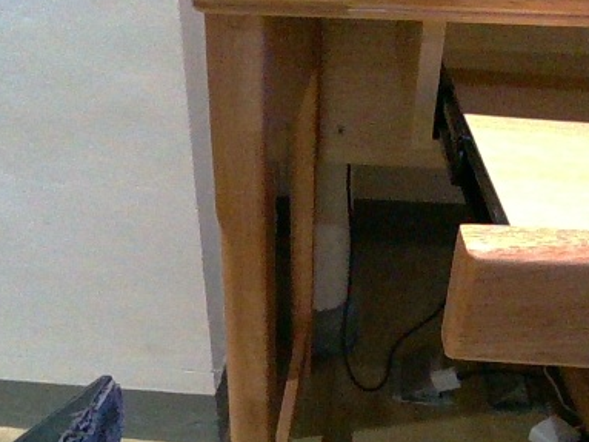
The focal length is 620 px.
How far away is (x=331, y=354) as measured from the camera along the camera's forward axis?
112.7 centimetres

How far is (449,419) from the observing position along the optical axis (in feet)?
3.277

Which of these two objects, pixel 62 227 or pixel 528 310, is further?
pixel 62 227

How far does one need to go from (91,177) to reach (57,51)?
0.485 ft

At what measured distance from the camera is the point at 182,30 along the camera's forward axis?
2.202 feet

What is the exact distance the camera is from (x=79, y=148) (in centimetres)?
74.1

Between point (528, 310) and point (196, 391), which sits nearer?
point (528, 310)

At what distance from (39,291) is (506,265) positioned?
30.41 inches

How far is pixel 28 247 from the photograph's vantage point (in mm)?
812

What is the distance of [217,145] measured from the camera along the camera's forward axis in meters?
0.422

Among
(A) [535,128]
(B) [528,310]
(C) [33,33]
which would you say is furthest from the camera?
(C) [33,33]

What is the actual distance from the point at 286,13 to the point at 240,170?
111mm

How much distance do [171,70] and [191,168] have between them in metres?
0.115

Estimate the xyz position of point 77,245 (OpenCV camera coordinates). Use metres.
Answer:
(-0.281, 0.033, 0.804)

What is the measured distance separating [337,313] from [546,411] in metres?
0.397

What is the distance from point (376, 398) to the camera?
1.043m

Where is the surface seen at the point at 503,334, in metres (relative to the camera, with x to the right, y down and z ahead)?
(0.074, 0.040, 0.212)

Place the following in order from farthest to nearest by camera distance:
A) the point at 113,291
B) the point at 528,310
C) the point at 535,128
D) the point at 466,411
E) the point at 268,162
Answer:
the point at 466,411, the point at 113,291, the point at 268,162, the point at 535,128, the point at 528,310

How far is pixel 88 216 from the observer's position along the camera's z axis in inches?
30.76

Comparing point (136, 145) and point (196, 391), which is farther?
point (196, 391)

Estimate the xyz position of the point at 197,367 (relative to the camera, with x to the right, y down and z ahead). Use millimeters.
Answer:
(-140, 213, 882)

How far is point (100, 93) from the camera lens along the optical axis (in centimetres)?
70.9

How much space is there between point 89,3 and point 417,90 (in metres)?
0.429
